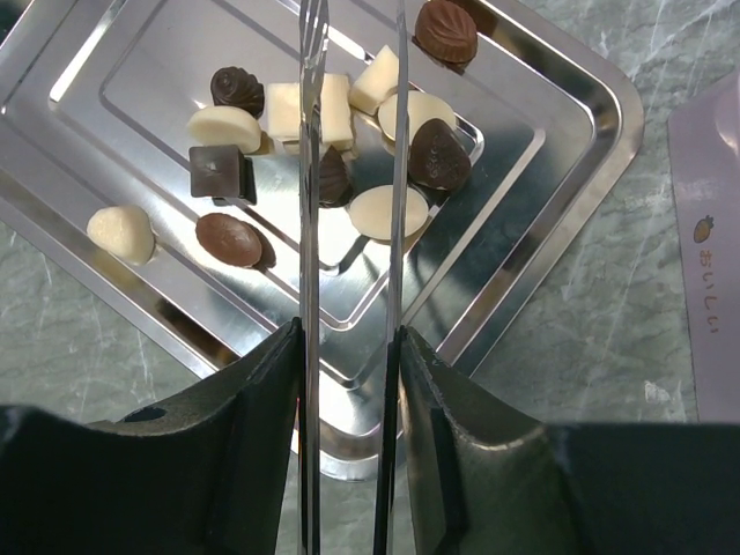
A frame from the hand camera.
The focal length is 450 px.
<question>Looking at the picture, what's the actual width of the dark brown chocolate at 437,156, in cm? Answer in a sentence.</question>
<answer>The estimated width of the dark brown chocolate at 437,156 is 2.9 cm.</answer>
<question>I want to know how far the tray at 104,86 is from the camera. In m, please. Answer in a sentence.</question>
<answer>From where the picture was taken, the tray at 104,86 is about 0.259 m away.</answer>
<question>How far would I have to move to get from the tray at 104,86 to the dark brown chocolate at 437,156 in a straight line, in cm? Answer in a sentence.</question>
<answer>Going straight from the tray at 104,86 to the dark brown chocolate at 437,156 covers 19.7 cm.</answer>
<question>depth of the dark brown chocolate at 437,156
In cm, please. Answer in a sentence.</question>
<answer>The distance between the lens and the dark brown chocolate at 437,156 is 22.3 cm.</answer>
